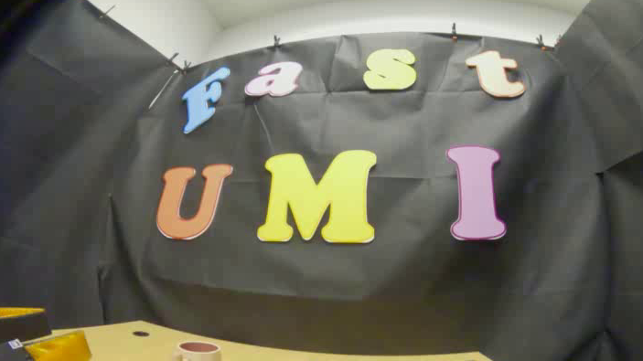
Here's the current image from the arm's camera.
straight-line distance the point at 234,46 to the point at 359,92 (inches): 41.3
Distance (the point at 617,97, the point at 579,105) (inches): 8.8
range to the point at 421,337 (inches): 25.8
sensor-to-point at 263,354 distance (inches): 25.8
